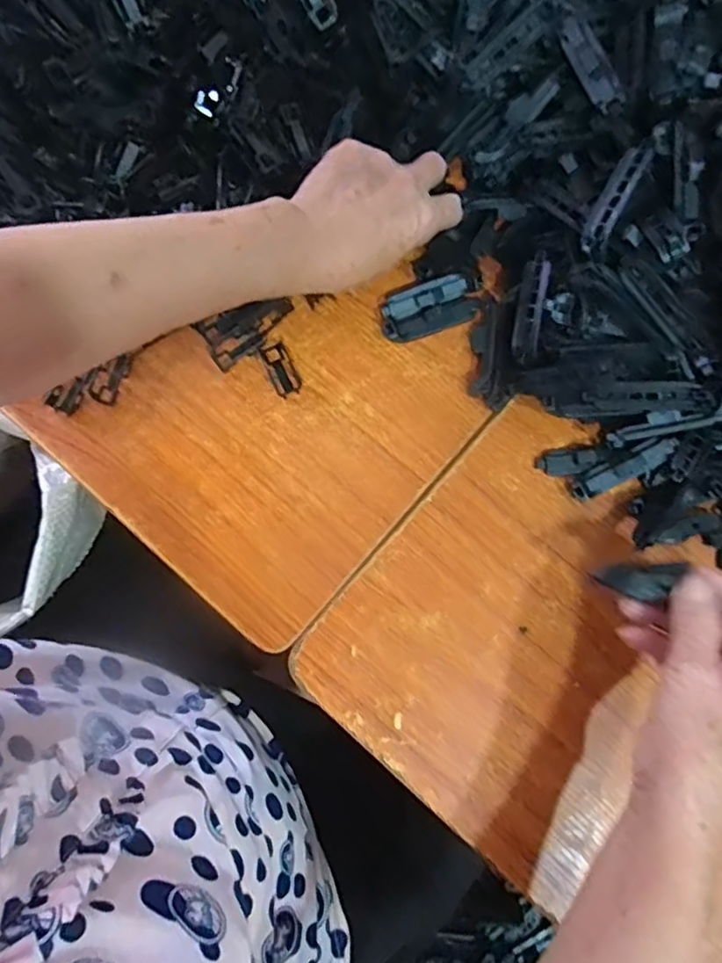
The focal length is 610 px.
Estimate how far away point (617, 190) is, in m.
0.365
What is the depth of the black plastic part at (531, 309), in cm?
40.9
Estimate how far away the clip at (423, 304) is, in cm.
44.6
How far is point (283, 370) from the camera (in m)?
0.440
